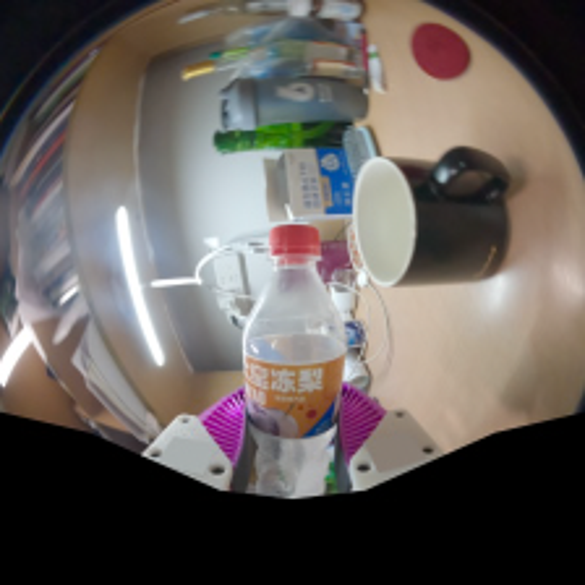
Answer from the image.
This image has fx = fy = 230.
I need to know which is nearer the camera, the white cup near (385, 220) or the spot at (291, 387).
spot at (291, 387)
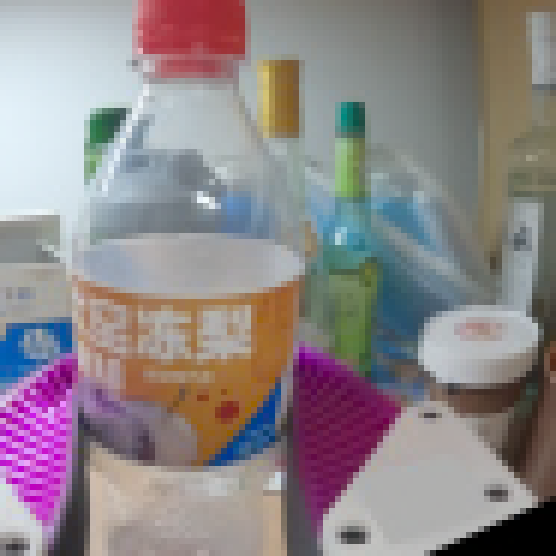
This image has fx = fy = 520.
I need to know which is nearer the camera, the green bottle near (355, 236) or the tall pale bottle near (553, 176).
tall pale bottle
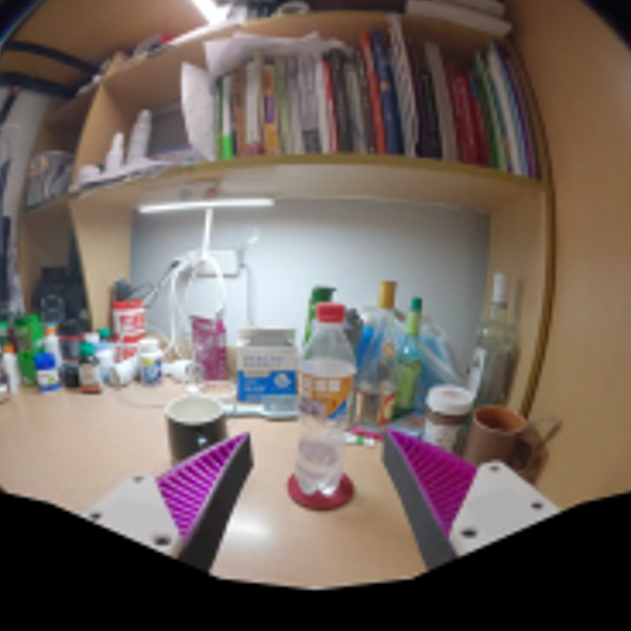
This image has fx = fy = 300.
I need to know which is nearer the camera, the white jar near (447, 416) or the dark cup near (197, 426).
dark cup
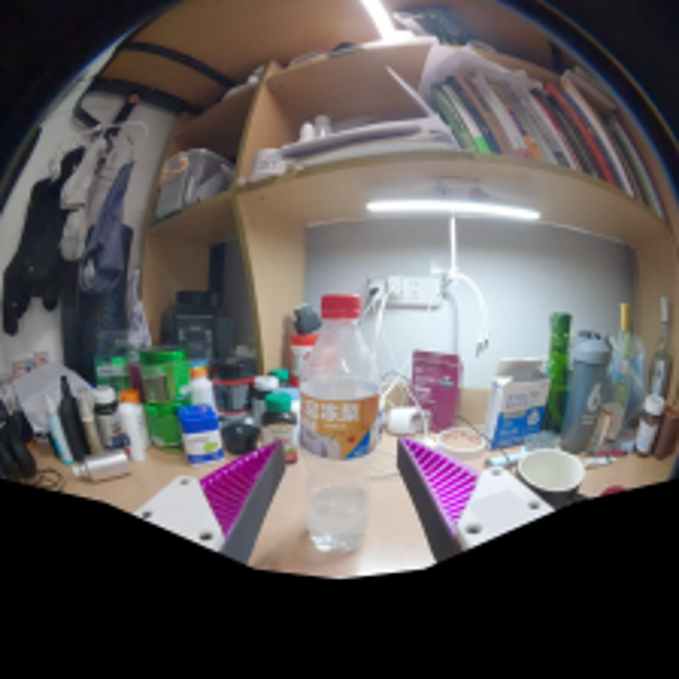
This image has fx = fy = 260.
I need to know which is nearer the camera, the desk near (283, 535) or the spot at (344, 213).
desk near (283, 535)
